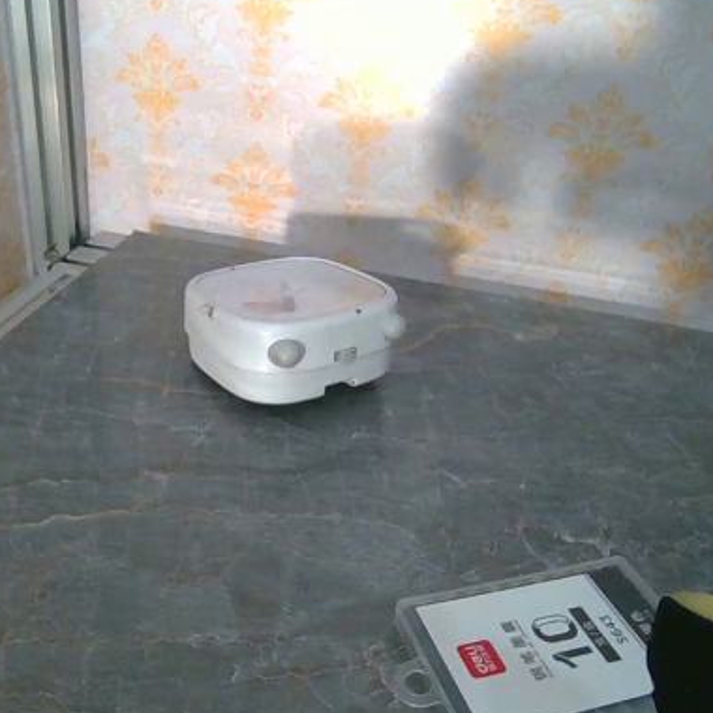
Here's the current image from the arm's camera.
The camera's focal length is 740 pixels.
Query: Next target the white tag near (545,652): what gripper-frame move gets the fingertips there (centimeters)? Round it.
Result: Right: 8 centimetres, down: 11 centimetres, forward: 10 centimetres.
